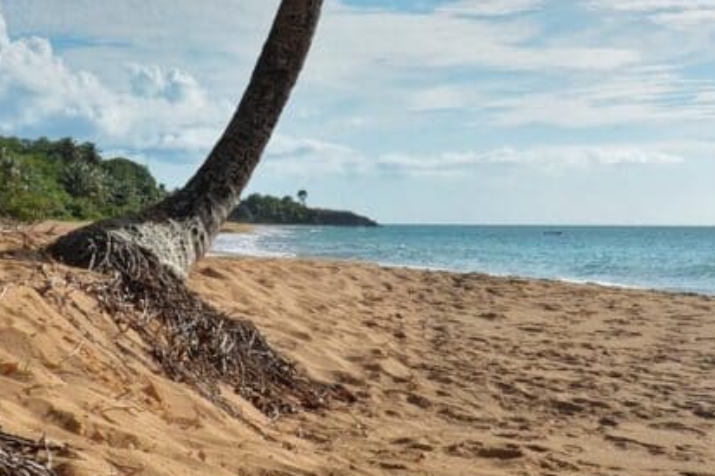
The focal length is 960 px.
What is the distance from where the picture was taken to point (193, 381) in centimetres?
595

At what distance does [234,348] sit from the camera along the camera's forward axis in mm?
6886

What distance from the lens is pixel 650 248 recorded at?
58.1m

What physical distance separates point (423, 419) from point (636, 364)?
4.26 m

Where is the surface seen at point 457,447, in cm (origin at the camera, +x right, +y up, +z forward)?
(65, -141, 652)

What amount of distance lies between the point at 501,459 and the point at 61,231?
5.19 metres

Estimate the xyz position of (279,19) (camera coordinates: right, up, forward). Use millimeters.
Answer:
(-619, 1676, 7435)

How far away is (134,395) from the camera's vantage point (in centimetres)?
517

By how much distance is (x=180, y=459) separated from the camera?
451 cm

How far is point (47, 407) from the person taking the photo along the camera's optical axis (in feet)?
14.0

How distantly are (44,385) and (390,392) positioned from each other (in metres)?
3.94

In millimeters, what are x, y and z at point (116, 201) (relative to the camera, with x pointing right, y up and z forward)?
(-10688, 1584, 41773)

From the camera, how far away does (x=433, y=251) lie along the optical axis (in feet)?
150

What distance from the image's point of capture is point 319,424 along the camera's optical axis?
6.55m

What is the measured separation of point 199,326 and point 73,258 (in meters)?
1.02

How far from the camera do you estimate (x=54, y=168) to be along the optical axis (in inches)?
1671
